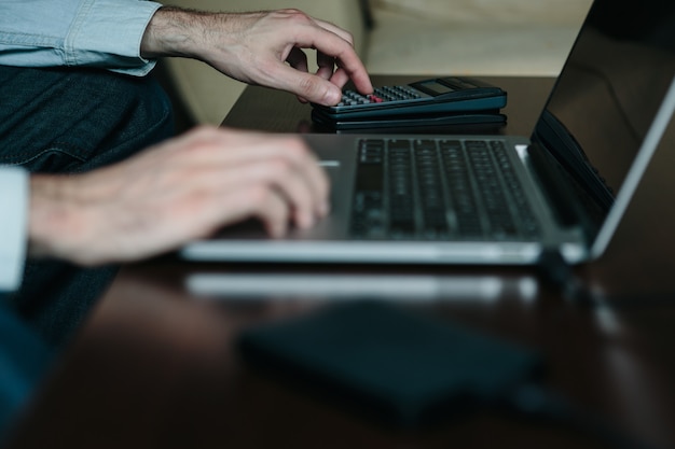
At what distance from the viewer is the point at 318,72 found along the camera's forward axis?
1195mm

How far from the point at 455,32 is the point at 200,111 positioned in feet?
2.42

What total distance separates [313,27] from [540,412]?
0.79 meters

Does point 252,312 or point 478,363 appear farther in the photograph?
point 252,312

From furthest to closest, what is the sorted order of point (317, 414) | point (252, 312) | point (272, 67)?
1. point (272, 67)
2. point (252, 312)
3. point (317, 414)

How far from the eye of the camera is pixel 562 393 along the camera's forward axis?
17.6 inches

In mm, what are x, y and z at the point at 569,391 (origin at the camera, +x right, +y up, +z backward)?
(126, -91, -448)

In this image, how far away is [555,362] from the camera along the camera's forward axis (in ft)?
1.58

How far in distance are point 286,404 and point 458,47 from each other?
1760 mm

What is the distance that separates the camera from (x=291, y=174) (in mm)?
591

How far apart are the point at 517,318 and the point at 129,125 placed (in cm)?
91

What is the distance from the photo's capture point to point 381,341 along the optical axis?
440mm

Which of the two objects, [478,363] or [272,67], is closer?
[478,363]

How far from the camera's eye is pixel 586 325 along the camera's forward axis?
529mm

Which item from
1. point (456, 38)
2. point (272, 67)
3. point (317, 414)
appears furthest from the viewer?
point (456, 38)

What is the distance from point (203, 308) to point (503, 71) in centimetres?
154

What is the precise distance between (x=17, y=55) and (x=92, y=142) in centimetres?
21

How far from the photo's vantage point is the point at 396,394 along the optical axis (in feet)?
1.27

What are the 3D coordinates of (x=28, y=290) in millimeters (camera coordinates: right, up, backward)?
(-368, -78, -982)

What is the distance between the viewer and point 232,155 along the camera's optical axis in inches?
23.4

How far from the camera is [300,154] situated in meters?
0.60

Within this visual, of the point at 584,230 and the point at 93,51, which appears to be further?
the point at 93,51

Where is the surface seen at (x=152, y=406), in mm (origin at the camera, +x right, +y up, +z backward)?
(-97, -95, -430)
